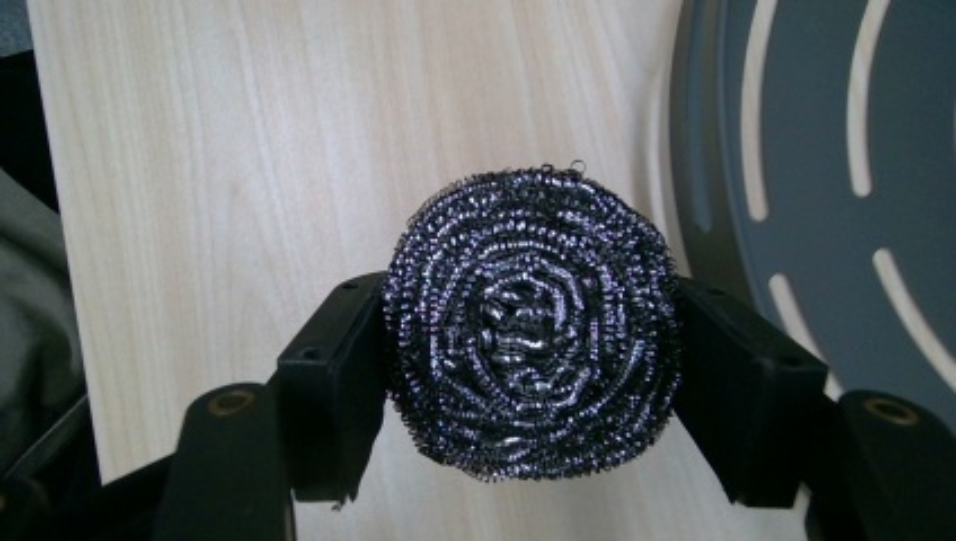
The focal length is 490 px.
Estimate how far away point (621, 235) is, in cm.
8.3
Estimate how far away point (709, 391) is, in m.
0.081
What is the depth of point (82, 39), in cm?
19.2
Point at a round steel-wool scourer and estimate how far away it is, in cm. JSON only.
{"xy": [528, 289], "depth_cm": 8.2}
